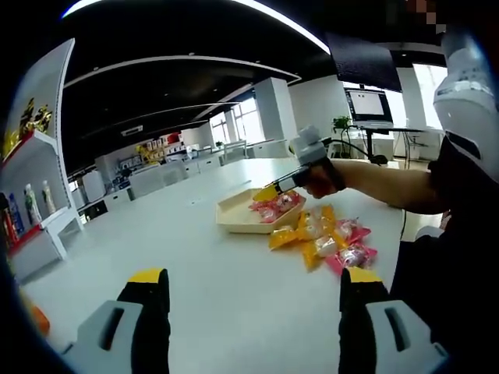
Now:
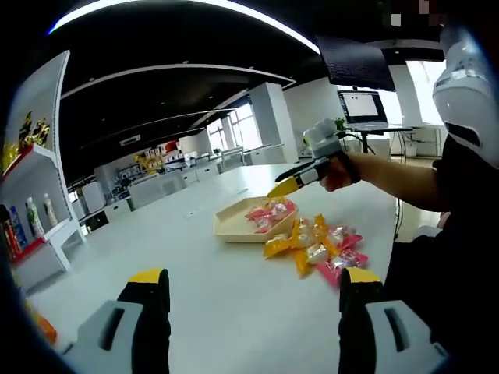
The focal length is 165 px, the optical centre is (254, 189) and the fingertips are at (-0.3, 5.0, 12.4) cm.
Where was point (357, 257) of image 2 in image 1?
[366, 251]
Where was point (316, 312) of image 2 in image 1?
[321, 307]
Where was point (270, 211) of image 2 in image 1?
[276, 202]
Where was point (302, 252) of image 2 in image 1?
[309, 244]
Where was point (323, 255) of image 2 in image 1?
[331, 248]
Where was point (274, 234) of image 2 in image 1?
[280, 225]
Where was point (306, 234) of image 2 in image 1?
[314, 225]
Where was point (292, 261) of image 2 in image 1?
[298, 253]
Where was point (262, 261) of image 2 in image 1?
[267, 252]
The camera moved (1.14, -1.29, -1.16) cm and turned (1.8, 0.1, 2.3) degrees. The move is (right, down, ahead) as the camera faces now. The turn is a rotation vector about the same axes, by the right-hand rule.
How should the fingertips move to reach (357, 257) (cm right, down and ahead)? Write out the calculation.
In image 1: (366, 251)
Lens distortion: too large to triangulate
Depth by eye ≈ 18.8 cm
Right of the camera ≈ 14.8 cm
Down from the camera ≈ 9.8 cm
From the fingertips = (right, down, depth) - fingertips = (14.8, 9.8, 18.8) - (-0.3, 5.0, 12.4) = (15.1, 4.8, 6.4) cm
If I closed now, would that point be between the fingertips? no
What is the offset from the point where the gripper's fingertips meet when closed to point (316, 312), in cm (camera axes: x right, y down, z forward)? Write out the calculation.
In image 1: (321, 307)
Lens distortion: too large to triangulate
Depth by eye ≈ 14.4 cm
Right of the camera ≈ 7.3 cm
Down from the camera ≈ 14.6 cm
From the fingertips = (right, down, depth) - fingertips = (7.3, 14.6, 14.4) - (-0.3, 5.0, 12.4) = (7.6, 9.6, 2.0) cm
If I closed now, would that point be between the fingertips? no
